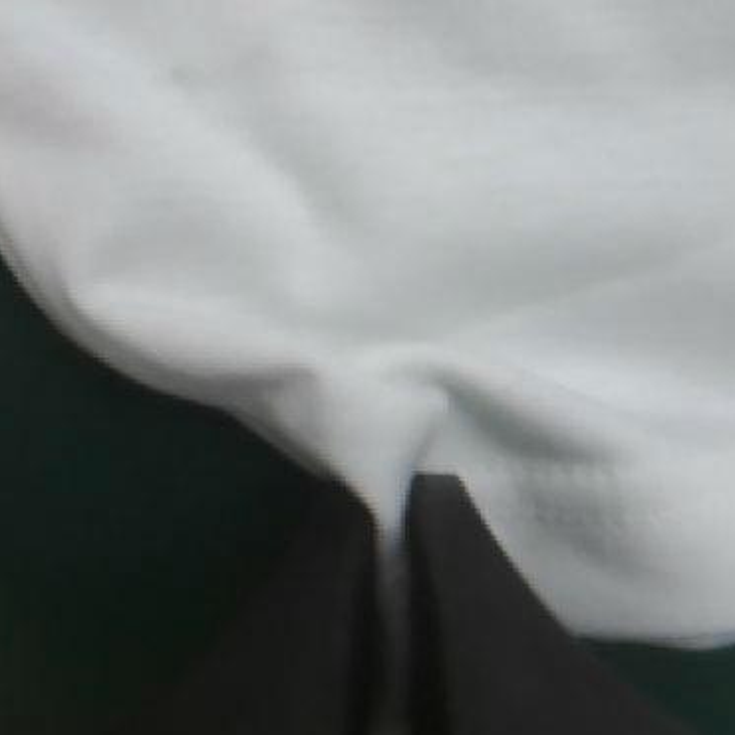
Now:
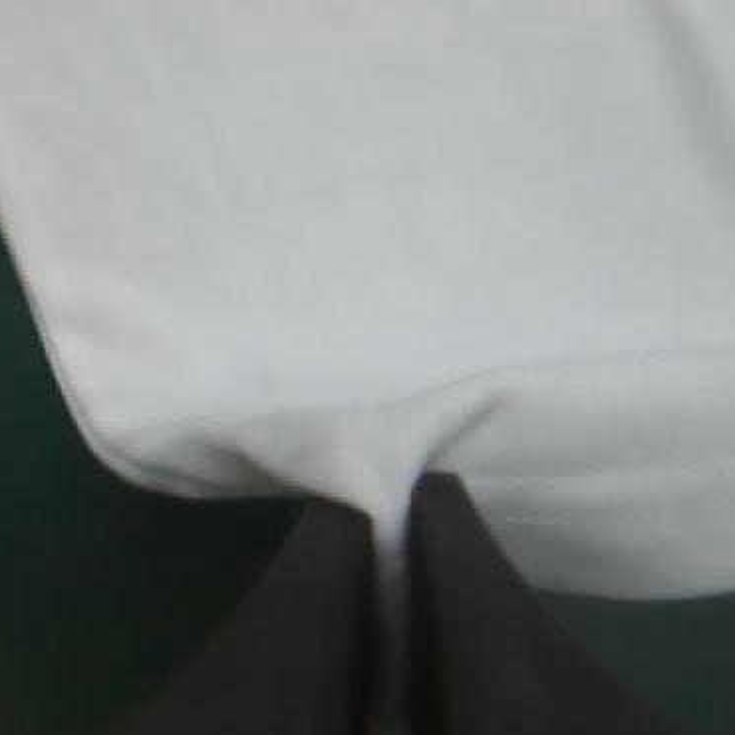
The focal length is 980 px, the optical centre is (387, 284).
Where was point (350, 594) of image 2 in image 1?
on the gripper
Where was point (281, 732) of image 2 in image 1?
on the gripper
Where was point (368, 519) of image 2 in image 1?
on the gripper
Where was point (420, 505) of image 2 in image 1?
on the gripper
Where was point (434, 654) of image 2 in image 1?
on the gripper
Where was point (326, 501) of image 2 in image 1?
on the gripper
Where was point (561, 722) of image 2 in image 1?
on the gripper
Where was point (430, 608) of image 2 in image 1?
on the gripper
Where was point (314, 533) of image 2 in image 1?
on the gripper
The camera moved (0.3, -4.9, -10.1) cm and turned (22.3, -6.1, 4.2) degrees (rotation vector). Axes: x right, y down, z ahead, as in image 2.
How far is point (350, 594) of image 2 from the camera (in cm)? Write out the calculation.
Match in image 1: it moves with the camera, so can't triangulate
Depth by eye: about 9.0 cm
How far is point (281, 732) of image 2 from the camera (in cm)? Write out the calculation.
Match in image 1: it moves with the camera, so can't triangulate
Depth by eye: about 6.7 cm
